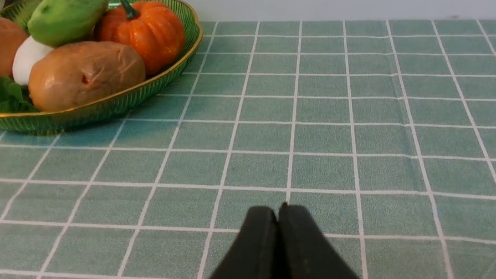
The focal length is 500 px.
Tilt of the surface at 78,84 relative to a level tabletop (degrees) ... 63 deg
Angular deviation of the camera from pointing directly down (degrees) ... 53 deg
